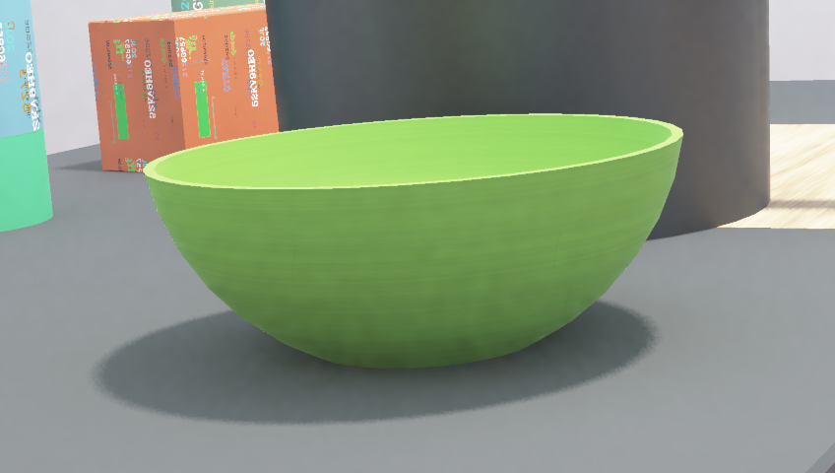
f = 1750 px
Tell me the distance from the viewpoint to the bowl at pixel x=418, y=238. Answer in a sentence.
The depth is 421 millimeters.
How far is the surface at x=425, y=346 from me, looking through this camera? Answer in a sentence.
I'd say 450 millimeters.
which is nearer, the surface at x=143, y=122 or the surface at x=628, y=465
Tell me briefly.
Going with the surface at x=628, y=465.
Can you see whether the surface at x=416, y=43 or the surface at x=70, y=105 is farther from the camera? Answer in a sentence.
It would be the surface at x=70, y=105.
From the camera's point of view, is the surface at x=417, y=383 more than 900 millimeters away?
no
How much is the distance from the surface at x=417, y=383 to the bowl at pixel x=418, y=238? Tell me briefly.
Looks like 47 millimeters.
How much distance lies between the surface at x=416, y=43 and the surface at x=628, y=465, point to point? Tell me briefly.
272 millimeters
How much distance lies between the surface at x=425, y=346 and the surface at x=70, y=105, point to point? Tell me briefly.
3128 millimeters or so.
